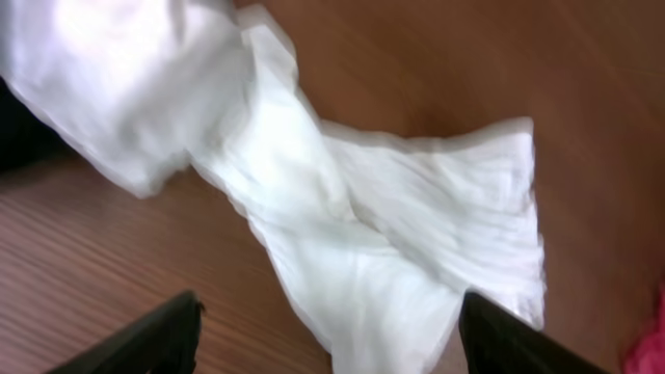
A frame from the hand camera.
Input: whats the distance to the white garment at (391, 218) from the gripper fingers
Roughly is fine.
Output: 23cm
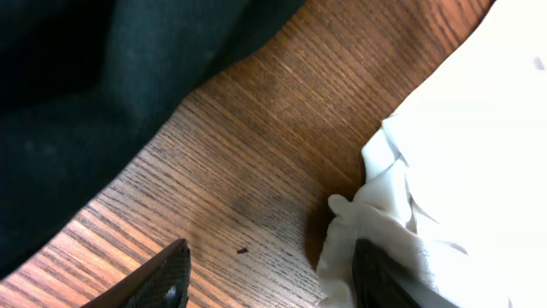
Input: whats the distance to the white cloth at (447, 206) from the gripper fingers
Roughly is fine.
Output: 7cm
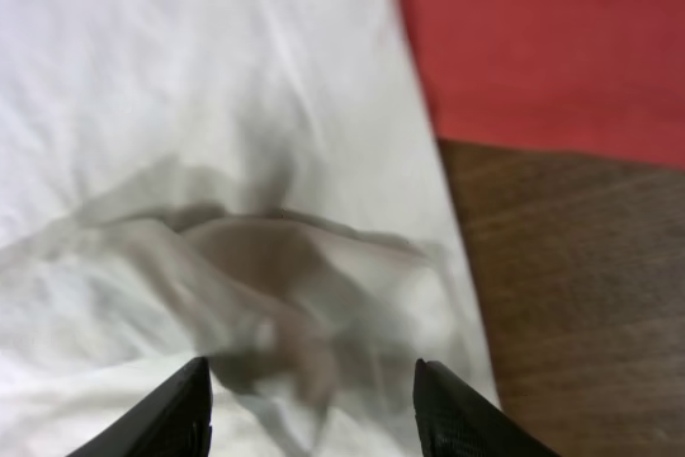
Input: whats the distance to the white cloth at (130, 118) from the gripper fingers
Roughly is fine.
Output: 9cm
